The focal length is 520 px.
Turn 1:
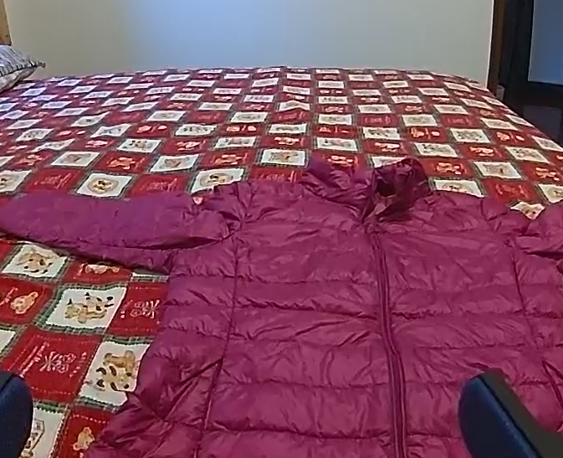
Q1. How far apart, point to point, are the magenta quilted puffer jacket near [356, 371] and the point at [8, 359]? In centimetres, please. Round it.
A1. 32

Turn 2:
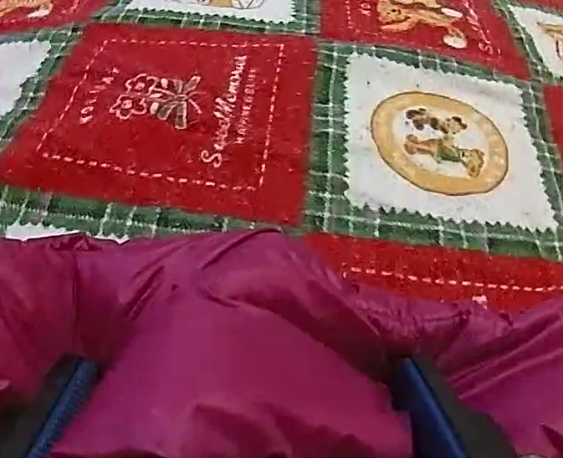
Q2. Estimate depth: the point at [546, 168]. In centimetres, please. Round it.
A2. 17

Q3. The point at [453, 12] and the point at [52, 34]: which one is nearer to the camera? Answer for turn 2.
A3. point at [52, 34]

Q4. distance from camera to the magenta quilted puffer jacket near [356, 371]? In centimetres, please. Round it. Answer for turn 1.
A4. 41

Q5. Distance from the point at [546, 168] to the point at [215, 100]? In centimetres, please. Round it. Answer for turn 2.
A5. 12

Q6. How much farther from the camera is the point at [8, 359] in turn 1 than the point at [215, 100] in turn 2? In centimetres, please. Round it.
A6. 25

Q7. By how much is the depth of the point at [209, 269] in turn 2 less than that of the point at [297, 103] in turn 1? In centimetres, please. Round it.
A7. 112

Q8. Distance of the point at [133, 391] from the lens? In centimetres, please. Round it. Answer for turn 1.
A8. 37

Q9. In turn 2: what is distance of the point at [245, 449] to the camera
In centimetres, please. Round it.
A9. 8

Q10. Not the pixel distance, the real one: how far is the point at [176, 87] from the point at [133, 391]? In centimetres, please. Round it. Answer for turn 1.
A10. 120

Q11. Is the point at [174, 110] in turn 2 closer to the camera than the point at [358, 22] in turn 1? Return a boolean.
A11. true

